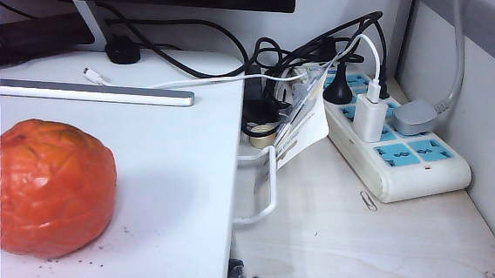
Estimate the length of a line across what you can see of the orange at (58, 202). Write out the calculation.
Actual size ≈ 7.5 cm
Edge pixels: (58, 122), (58, 257)
Size in pixels = 257 - 122 = 135 px
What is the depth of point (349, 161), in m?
0.43
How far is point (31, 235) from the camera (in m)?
0.20
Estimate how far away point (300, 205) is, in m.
0.37
